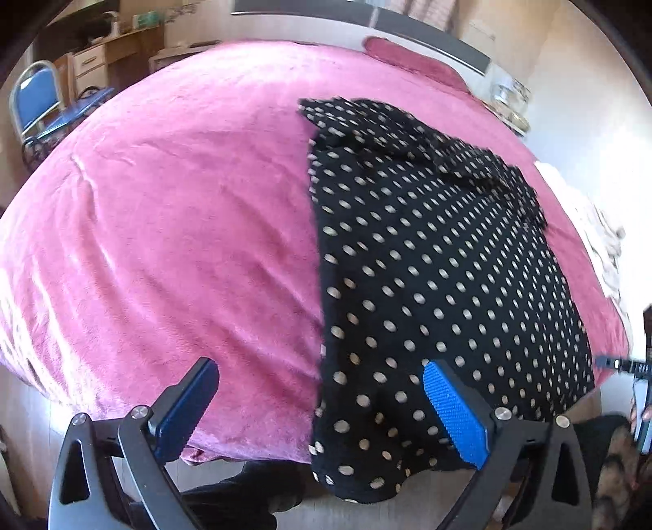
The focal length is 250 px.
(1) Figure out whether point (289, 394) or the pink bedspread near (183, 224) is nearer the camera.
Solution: point (289, 394)
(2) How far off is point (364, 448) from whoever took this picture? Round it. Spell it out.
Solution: eleven centimetres
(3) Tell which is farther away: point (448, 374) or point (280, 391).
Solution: point (280, 391)
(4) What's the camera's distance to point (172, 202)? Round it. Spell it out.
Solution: nineteen centimetres
